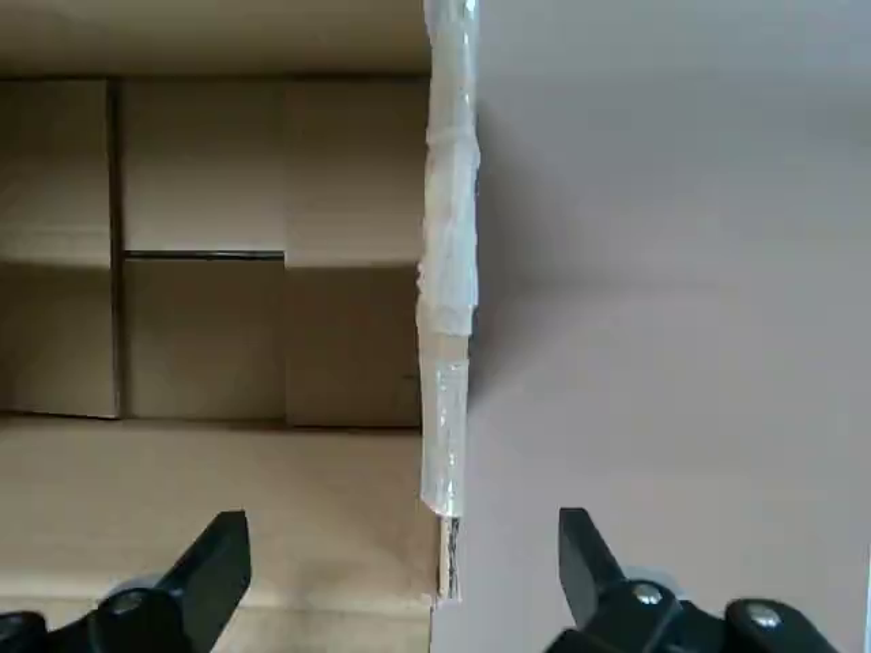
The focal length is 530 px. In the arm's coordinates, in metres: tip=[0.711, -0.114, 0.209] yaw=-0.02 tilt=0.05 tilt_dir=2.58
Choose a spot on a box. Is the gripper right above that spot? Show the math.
Box: at (210, 237)
Going straight down, the gripper lands at: (437, 384)
Gap right in the picture ≈ -0.149 m
Gap up in the picture ≈ 0.099 m
Picture right, in the arm's axes = (cos(yaw), sin(yaw)) = (cos(-0.02), sin(-0.02)) = (1.000, -0.020)
Picture up, in the arm's axes = (-sin(yaw), cos(yaw)) = (0.020, 1.000)
Move = gap right × picture right + gap up × picture up = -0.149 × (1.000, -0.020) + 0.099 × (0.020, 1.000) = (-0.147, 0.102) m
New position = tip + move = (0.711, -0.114) + (-0.147, 0.102) = (0.564, -0.012) m
Distance to move = √((-0.147)² + 0.102²) = 0.179 m
Lined up (within 0.02 m)? 0.179 ≥ 0.02, so no
